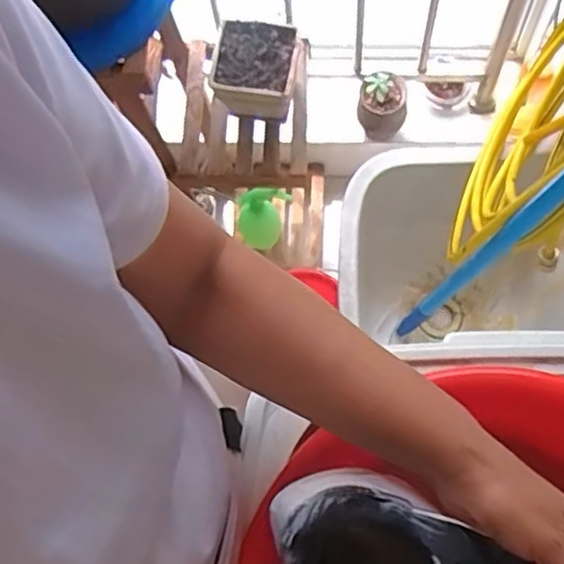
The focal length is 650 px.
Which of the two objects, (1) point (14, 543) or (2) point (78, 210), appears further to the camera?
(2) point (78, 210)

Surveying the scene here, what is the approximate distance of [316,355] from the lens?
397 mm

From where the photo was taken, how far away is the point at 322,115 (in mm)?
1352

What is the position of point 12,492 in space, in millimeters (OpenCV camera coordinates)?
(-98, 77, 242)

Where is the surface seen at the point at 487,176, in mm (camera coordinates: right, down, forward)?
(312, -159, 989)

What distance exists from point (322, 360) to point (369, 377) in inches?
1.21

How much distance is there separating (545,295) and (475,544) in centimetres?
72.6

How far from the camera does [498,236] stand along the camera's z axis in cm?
82.6

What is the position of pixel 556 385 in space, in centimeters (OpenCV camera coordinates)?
(20.2, 7.6, 45.9)

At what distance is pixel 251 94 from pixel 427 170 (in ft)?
1.013

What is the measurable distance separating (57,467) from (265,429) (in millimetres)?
269

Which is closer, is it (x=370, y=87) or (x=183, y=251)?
(x=183, y=251)

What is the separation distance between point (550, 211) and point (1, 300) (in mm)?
648

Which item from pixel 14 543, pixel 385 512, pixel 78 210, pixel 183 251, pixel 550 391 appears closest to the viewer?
pixel 14 543

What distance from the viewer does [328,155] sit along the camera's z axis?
1.408 meters

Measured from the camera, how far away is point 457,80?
129.9cm

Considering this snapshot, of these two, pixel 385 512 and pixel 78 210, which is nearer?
pixel 78 210

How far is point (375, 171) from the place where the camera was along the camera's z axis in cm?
104.7

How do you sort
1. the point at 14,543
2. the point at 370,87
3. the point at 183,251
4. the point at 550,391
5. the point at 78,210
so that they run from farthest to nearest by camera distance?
the point at 370,87 → the point at 550,391 → the point at 183,251 → the point at 78,210 → the point at 14,543

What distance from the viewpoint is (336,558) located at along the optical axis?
0.413 m

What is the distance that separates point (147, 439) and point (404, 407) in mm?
161

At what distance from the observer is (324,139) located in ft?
4.455

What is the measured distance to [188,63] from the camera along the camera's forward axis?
1137mm
